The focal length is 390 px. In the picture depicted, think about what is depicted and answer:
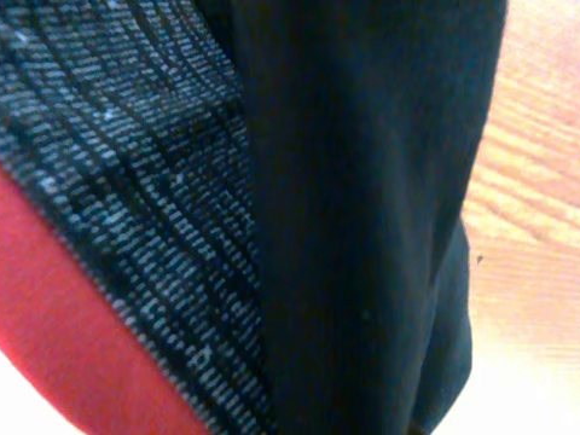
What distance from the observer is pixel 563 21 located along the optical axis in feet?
0.869

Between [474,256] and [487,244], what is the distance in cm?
1.3

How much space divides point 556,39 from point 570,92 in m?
0.040

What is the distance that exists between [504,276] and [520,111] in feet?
0.386

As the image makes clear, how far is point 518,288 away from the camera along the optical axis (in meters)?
0.286

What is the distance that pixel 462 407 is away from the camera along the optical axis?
0.285 meters

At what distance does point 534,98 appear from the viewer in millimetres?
266

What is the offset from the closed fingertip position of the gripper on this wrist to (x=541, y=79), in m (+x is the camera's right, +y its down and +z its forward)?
(0.174, -0.131, 0.171)

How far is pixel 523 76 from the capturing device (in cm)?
26.1

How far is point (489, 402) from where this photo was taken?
0.962ft

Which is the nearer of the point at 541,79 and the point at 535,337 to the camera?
the point at 541,79

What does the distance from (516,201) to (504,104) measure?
0.226 feet

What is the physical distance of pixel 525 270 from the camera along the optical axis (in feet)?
0.939

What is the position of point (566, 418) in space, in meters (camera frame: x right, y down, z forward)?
(0.238, 0.174, 0.325)

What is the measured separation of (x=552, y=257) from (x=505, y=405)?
12.2 cm

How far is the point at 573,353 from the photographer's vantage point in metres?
0.316

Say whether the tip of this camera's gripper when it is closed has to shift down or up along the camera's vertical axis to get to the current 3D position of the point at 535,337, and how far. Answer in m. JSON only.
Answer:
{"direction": "down", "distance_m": 0.061}

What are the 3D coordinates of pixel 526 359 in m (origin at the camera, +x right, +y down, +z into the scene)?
(0.187, 0.112, 0.299)

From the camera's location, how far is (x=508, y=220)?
27.4 centimetres

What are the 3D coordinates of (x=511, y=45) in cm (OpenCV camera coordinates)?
(14.8, -11.5, 25.4)

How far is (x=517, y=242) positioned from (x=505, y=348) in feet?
0.272
